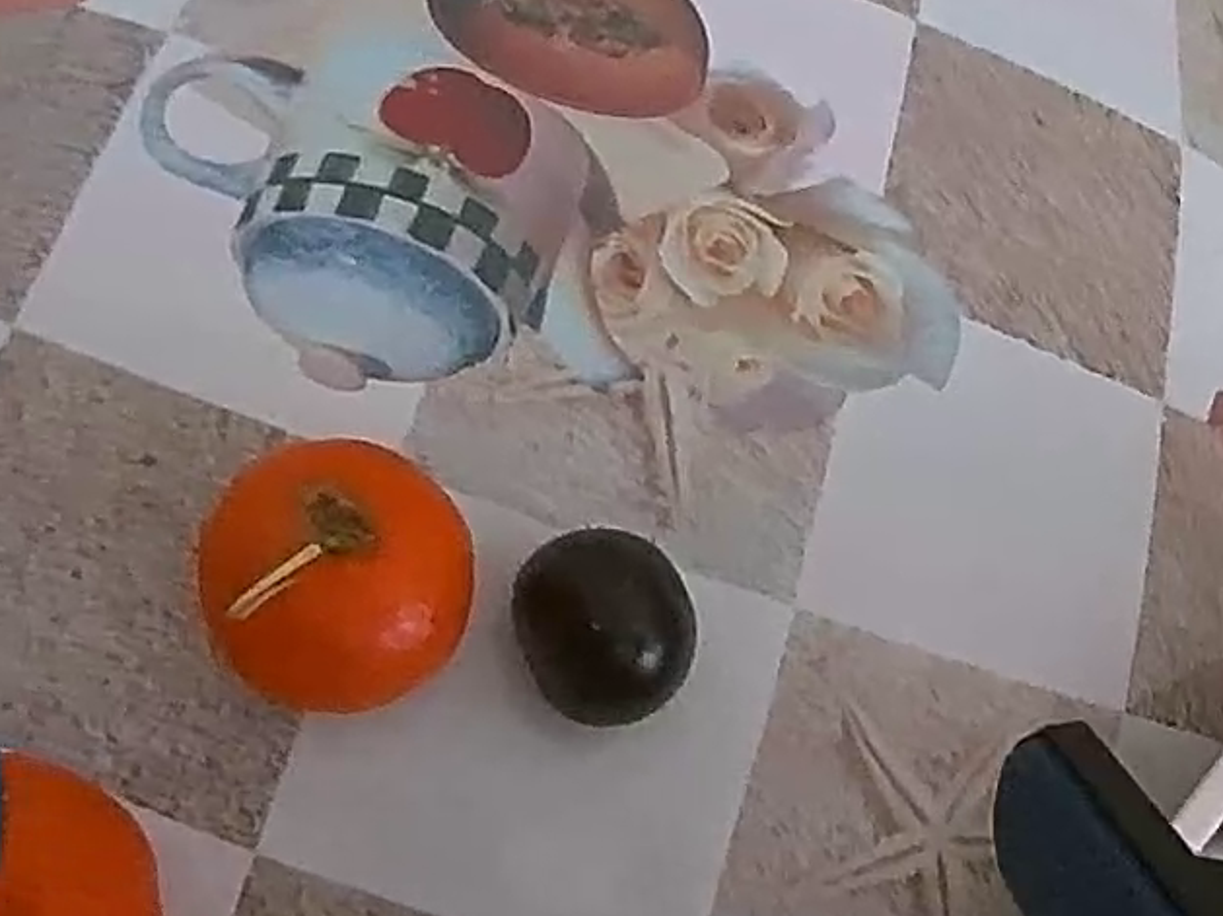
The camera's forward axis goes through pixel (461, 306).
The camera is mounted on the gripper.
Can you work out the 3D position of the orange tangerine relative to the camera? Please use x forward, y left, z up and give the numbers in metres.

[0.146, 0.019, -0.025]

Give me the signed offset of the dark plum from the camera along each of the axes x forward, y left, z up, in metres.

[0.157, -0.015, -0.034]

